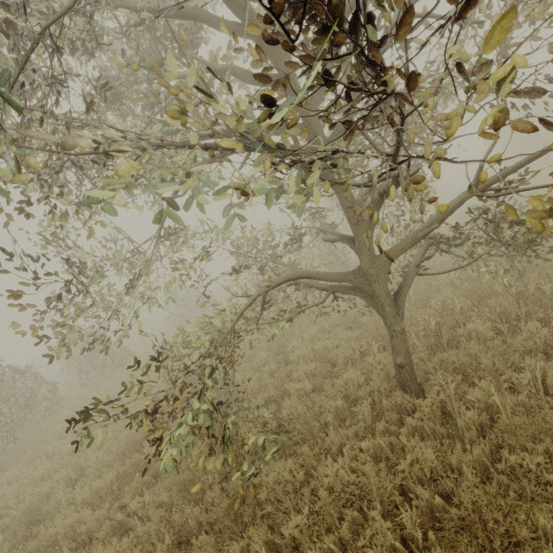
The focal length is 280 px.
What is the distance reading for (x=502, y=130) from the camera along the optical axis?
1962 cm

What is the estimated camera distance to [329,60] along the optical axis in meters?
0.95

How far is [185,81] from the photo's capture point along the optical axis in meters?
4.41

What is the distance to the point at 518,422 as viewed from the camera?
10.1 feet

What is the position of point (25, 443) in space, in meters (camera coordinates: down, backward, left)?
(5.17, -8.55, 7.77)

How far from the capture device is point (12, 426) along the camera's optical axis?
10.5 meters

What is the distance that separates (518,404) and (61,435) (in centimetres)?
1234

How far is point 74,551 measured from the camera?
173 inches

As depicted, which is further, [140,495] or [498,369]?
[140,495]

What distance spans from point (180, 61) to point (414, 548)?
6.79m

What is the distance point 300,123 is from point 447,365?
14.7 feet

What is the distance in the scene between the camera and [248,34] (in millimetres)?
3484

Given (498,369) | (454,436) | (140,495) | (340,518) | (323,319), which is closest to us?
(340,518)

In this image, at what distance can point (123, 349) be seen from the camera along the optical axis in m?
14.2

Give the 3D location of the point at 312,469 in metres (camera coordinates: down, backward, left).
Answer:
(2.71, -3.88, -0.50)

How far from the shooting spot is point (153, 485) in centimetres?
532

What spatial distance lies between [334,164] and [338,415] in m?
4.69

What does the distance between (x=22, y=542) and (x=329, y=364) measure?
22.7 feet

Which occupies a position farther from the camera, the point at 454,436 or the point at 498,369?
the point at 498,369

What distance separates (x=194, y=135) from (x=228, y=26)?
253 cm

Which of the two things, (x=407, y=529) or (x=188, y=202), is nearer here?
(x=188, y=202)

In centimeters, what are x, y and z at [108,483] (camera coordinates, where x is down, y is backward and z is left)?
(401, -536, 326)

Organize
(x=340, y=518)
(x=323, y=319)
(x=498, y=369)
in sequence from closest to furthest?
1. (x=340, y=518)
2. (x=498, y=369)
3. (x=323, y=319)
